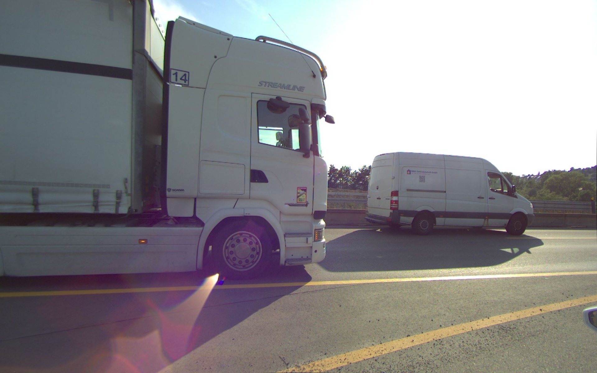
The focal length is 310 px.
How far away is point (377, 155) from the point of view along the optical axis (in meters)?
9.71

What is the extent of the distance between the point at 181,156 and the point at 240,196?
1.02 metres

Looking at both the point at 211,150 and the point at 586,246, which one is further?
the point at 586,246

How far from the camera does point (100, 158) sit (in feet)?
13.5

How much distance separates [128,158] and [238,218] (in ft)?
6.48

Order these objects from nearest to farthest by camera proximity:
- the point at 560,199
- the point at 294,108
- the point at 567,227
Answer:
the point at 294,108 → the point at 567,227 → the point at 560,199

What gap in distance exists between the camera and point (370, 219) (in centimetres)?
975

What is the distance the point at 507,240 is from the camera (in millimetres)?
8918

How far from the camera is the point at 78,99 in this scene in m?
4.04

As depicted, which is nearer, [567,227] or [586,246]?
[586,246]

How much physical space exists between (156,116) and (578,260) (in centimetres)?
861

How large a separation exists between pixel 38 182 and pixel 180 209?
69.5 inches

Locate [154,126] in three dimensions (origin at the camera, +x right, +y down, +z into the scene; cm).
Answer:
(-207, -85, 432)

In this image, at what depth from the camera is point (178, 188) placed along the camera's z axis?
4.46m

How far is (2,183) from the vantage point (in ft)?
12.8

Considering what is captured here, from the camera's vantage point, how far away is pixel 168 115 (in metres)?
4.39

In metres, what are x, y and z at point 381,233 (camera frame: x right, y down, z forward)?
(2.50, 1.34, 9.46)

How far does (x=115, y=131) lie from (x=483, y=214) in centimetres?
1071

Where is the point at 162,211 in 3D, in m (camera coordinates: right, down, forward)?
(-2.02, 0.31, 4.46)

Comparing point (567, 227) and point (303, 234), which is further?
point (567, 227)

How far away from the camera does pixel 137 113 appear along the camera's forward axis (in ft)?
16.7

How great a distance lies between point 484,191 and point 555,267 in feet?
15.2

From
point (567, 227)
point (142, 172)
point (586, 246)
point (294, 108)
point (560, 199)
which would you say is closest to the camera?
point (142, 172)
